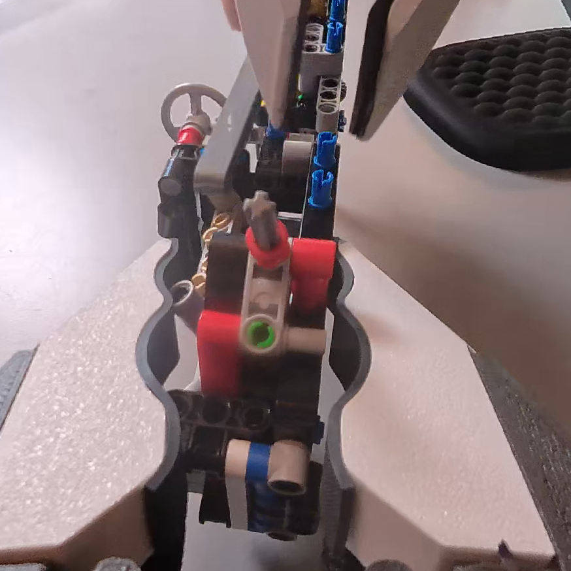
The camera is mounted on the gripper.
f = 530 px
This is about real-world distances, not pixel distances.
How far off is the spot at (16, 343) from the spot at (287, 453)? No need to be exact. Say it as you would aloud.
sixteen centimetres

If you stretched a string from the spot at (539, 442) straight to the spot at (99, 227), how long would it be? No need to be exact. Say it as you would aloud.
twenty-three centimetres

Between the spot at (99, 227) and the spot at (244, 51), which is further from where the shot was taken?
the spot at (244, 51)

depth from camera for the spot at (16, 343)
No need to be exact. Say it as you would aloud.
twenty-one centimetres

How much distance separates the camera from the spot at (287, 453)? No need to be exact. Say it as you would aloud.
ten centimetres

